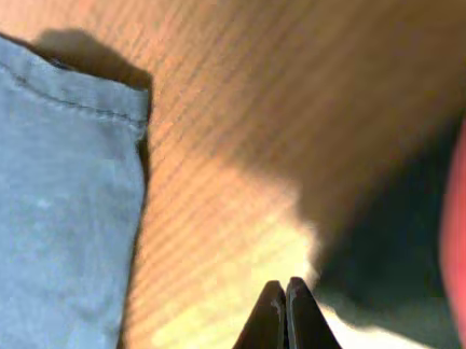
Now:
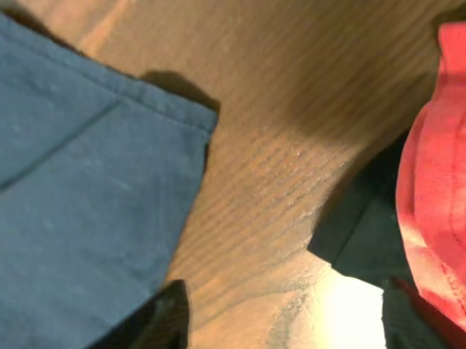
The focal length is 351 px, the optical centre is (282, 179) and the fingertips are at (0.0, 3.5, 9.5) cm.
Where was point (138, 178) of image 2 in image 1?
[59, 192]
